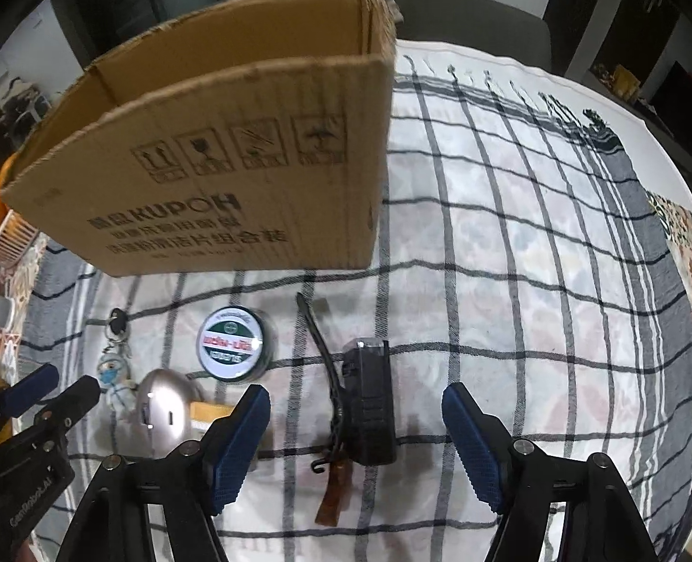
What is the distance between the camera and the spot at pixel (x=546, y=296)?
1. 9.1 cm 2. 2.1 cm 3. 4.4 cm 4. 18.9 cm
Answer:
4
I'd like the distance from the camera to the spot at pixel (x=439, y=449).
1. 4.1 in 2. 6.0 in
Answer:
2
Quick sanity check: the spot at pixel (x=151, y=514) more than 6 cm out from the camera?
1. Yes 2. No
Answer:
1
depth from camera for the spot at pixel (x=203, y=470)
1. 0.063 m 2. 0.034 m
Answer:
1
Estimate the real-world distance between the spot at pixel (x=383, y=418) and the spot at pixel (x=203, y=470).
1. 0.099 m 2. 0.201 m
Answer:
1
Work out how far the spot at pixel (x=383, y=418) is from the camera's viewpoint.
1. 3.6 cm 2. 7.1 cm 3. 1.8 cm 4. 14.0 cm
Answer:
4
